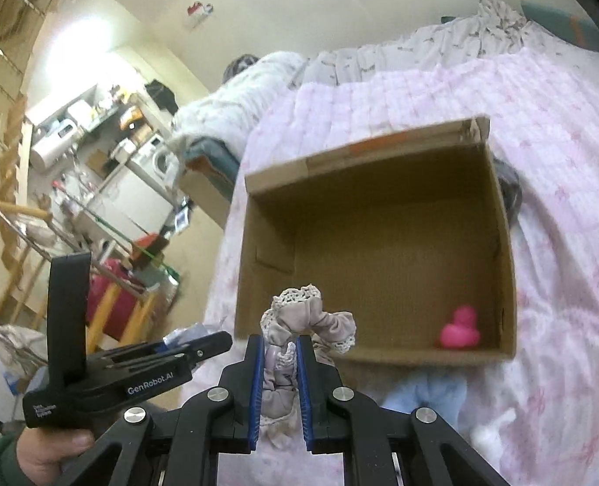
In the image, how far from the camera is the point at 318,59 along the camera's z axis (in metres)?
0.987

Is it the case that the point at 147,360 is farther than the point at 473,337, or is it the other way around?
the point at 473,337

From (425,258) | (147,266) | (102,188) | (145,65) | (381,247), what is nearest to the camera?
(425,258)

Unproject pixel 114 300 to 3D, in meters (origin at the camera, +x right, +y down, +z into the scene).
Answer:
(-1.161, 0.335, 1.373)

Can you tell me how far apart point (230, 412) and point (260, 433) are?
0.258 m

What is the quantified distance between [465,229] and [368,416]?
278mm

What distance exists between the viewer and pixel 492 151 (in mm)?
345

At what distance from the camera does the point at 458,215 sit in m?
0.278

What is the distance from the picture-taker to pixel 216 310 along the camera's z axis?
1.585ft

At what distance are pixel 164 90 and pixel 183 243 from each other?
87.60 inches

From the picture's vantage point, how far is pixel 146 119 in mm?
2612

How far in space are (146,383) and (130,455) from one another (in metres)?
0.099

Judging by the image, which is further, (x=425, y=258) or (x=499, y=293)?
(x=425, y=258)

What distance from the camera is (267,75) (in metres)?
0.966

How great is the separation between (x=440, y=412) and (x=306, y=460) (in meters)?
0.151

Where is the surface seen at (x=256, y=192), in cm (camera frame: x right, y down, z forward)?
(-5.3, -6.4, 33.0)

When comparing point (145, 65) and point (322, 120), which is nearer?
point (322, 120)

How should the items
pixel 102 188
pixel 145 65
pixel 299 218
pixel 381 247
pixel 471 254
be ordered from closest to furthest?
pixel 471 254
pixel 381 247
pixel 299 218
pixel 102 188
pixel 145 65

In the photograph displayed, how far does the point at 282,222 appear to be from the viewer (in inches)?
15.18

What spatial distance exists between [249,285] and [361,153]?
28.0 centimetres

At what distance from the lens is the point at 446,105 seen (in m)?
0.493

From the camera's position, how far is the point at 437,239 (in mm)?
286

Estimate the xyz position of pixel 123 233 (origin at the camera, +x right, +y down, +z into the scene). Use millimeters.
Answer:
(-1682, -141, 2199)
